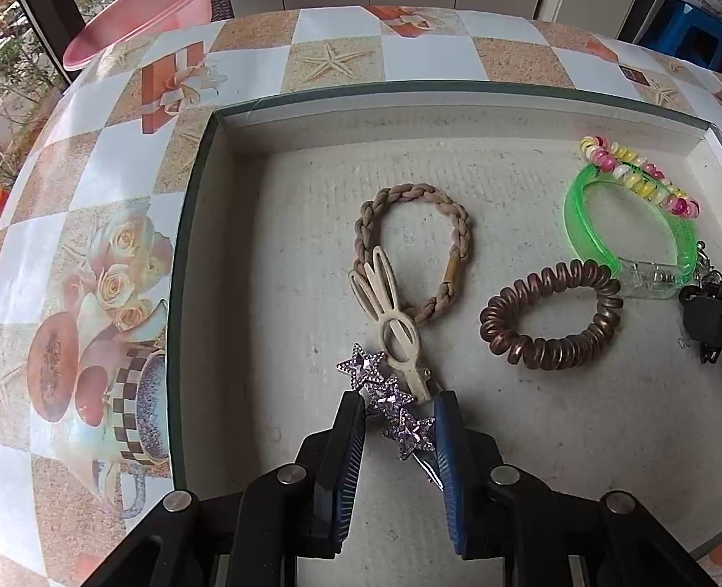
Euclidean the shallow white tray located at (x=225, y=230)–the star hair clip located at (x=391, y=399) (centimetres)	9.9
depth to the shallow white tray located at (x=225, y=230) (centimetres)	15.6
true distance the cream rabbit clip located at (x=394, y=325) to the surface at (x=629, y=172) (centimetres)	12.3
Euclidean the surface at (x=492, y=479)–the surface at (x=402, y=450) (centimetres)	5.4
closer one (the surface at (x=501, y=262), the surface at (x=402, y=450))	surface at (x=402, y=450)
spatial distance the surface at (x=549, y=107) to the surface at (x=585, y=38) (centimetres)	17.1
